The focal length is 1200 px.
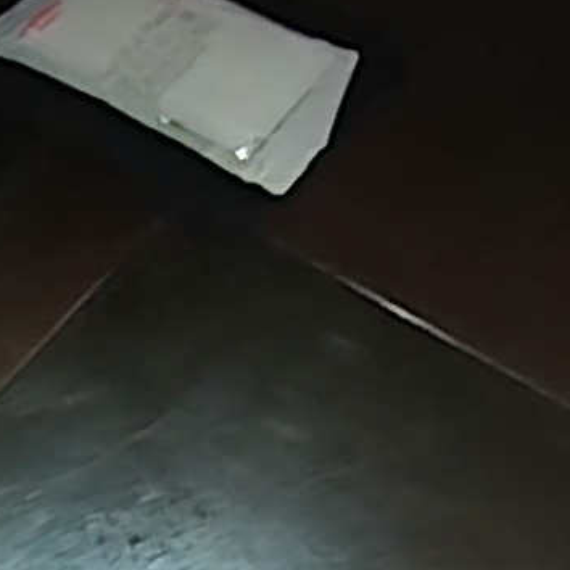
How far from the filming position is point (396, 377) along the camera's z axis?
2.154 feet

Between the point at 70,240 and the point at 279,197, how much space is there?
12.5cm

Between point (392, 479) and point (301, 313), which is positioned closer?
point (392, 479)

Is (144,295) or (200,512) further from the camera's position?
(144,295)

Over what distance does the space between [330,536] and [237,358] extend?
0.394ft

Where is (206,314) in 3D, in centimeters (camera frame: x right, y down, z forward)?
(-4.4, 1.7, 67.2)

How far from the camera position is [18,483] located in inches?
23.34

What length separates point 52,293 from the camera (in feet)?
2.180

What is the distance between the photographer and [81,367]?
0.641 metres

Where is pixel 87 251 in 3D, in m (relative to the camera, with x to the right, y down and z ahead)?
(-0.113, -0.019, 0.683)

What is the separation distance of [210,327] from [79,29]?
0.758ft

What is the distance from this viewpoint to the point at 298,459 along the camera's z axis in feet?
2.032

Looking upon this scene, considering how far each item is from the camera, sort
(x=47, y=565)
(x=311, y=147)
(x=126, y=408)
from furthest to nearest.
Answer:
(x=311, y=147)
(x=126, y=408)
(x=47, y=565)

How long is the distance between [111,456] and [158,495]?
33 millimetres

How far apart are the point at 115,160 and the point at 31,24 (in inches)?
4.90

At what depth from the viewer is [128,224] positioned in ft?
2.280

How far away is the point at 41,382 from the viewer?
63.2 centimetres

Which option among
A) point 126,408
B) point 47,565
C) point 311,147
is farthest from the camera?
point 311,147

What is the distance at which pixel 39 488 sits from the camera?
59.2 cm

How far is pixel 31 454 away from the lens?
603 mm

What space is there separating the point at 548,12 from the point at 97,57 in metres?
0.301

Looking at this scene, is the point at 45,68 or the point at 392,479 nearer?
the point at 392,479

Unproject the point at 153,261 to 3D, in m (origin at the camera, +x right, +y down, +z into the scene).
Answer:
(-0.075, -0.013, 0.684)
